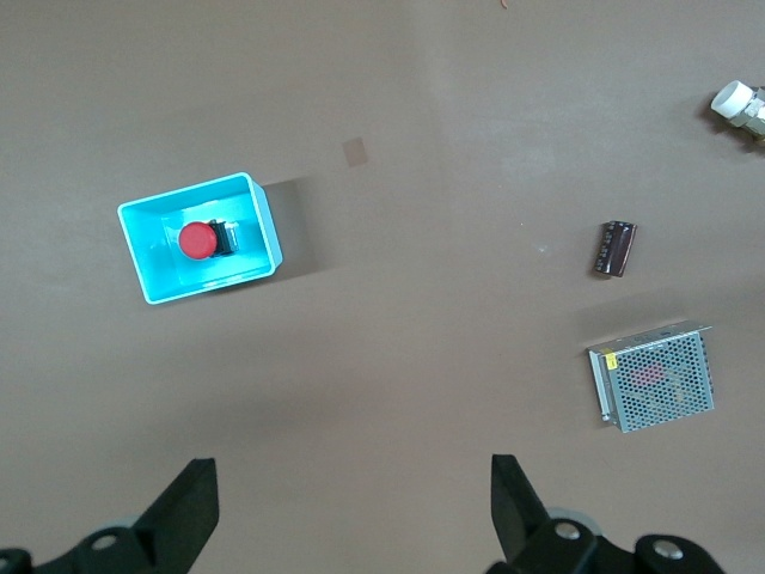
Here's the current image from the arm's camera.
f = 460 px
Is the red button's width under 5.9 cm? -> yep
